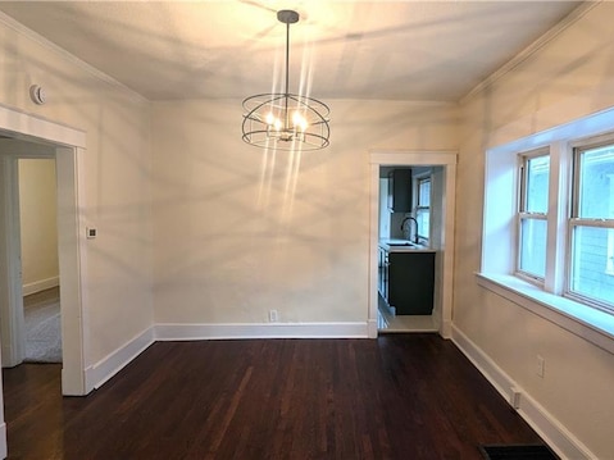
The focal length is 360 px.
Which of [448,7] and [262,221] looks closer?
[448,7]

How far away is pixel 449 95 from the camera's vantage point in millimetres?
3510

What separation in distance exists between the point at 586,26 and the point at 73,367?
164 inches

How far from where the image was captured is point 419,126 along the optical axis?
378 centimetres

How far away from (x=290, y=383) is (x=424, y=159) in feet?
8.58

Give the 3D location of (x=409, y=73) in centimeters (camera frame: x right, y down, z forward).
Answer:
(87, -132, 295)

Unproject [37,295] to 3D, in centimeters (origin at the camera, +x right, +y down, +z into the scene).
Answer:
(-449, 110, 634)

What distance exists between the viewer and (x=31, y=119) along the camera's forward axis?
2.45 m

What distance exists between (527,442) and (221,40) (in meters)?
3.30

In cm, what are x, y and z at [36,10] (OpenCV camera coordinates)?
(-156, -127, 219)

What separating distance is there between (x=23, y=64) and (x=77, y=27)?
0.41m

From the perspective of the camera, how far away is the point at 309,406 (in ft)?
8.68

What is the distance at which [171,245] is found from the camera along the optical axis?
158 inches

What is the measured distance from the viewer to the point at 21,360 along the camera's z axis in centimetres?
360

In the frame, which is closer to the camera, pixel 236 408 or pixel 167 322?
pixel 236 408

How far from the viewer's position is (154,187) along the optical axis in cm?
397

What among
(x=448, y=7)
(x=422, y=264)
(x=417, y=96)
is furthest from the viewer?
(x=422, y=264)

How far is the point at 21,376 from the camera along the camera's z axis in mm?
3328

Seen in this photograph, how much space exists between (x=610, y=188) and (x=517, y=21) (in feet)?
3.86

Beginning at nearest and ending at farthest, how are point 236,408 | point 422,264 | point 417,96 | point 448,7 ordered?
point 448,7 < point 236,408 < point 417,96 < point 422,264

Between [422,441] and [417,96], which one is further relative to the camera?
[417,96]

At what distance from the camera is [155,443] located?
231 cm

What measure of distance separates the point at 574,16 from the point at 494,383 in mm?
2660
